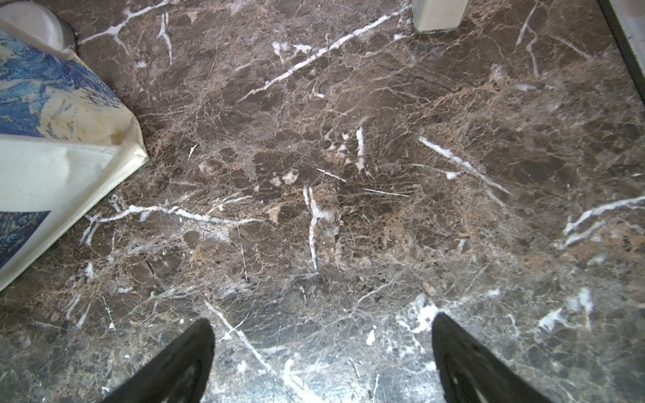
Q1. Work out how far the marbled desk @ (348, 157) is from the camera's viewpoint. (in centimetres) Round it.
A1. 21

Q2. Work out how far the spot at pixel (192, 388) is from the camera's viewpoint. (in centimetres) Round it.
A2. 8

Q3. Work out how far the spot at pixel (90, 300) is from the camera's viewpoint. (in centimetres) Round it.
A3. 22

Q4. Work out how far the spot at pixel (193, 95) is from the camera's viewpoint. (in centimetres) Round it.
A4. 25

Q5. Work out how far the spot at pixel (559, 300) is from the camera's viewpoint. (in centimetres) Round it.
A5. 17

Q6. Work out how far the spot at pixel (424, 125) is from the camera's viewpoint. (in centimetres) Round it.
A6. 21

